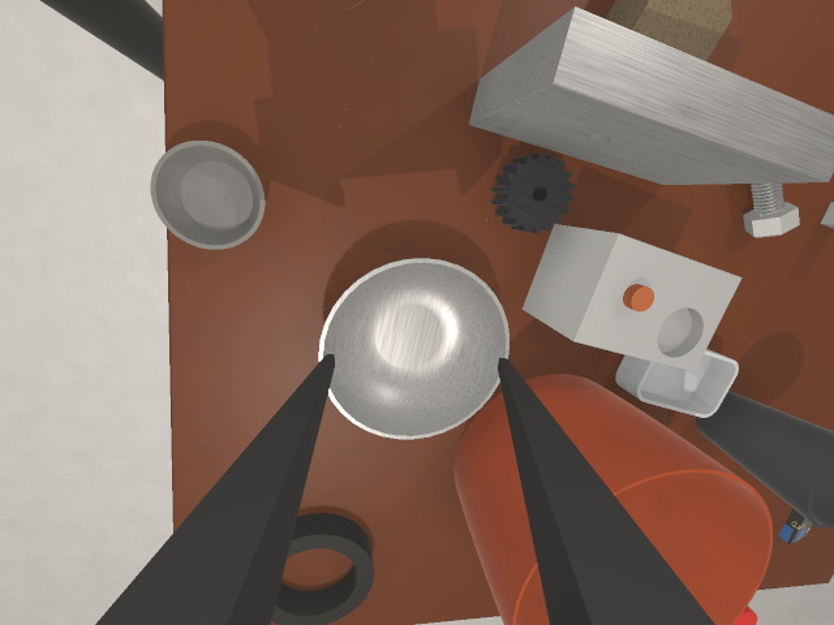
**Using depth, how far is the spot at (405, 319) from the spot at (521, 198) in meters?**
0.13 m

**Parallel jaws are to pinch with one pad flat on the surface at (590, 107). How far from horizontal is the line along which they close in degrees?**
0 degrees

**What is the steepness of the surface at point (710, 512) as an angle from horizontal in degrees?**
89 degrees

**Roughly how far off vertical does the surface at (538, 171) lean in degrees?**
90 degrees

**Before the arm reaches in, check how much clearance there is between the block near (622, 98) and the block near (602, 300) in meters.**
0.05 m

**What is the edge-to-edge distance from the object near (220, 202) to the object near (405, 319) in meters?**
0.07 m

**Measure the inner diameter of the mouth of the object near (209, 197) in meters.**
0.06 m

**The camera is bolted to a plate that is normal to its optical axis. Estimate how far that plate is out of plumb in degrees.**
70 degrees

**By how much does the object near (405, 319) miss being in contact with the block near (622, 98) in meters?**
0.10 m

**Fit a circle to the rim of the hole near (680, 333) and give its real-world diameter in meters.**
0.04 m

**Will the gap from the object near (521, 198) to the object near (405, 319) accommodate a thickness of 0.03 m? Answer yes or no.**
yes

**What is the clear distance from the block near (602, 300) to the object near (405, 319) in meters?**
0.03 m

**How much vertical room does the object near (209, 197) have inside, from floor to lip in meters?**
0.02 m

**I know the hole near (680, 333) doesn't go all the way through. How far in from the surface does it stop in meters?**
0.01 m

